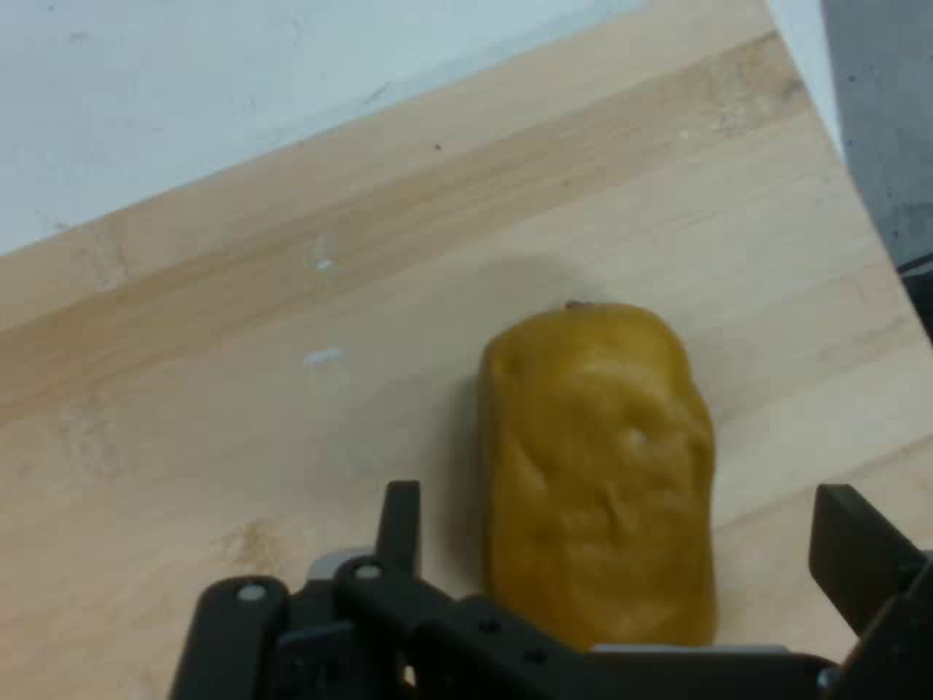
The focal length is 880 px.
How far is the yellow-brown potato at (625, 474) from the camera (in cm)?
18.9
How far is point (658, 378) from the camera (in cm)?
19.2
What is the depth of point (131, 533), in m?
0.224
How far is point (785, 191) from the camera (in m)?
0.245
